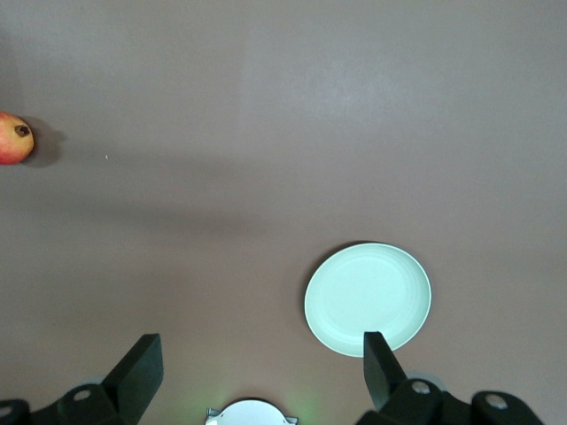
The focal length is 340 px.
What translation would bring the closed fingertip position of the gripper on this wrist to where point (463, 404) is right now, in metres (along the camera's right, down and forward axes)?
(0.065, -0.002, -0.060)

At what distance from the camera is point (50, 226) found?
22.80 inches

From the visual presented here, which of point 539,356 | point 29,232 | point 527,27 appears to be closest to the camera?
point 527,27

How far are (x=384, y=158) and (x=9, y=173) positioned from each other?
2.008ft

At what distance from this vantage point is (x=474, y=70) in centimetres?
52.4

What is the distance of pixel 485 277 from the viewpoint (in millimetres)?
618

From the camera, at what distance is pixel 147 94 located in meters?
0.53

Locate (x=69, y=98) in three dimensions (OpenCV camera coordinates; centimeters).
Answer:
(-33.5, -17.9, 52.6)

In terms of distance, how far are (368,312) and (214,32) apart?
0.53 metres

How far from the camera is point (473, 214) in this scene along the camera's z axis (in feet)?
1.92

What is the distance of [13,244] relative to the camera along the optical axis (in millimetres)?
587

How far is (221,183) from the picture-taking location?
565 mm

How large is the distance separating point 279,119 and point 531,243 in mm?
491

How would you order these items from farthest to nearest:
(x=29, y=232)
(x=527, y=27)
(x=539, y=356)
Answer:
(x=539, y=356), (x=29, y=232), (x=527, y=27)

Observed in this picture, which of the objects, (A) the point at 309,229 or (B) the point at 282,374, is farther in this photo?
(B) the point at 282,374

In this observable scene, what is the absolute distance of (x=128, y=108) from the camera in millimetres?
531

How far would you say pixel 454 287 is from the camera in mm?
622

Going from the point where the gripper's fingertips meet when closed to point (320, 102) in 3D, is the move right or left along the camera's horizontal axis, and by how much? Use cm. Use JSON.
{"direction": "right", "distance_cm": 6.5}

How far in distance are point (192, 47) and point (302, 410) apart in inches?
27.37

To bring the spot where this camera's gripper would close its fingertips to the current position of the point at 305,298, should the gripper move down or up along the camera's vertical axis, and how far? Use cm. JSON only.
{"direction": "down", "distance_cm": 8.9}

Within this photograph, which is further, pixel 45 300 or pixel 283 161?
pixel 45 300

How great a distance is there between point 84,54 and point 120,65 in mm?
54

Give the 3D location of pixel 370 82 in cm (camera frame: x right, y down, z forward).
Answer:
(13.1, -20.3, 52.7)

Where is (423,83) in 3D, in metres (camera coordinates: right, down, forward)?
(0.213, -0.202, 0.529)

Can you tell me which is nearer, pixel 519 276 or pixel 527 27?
pixel 527 27

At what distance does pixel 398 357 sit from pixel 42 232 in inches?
26.99

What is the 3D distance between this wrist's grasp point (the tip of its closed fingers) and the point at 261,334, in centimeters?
50.7
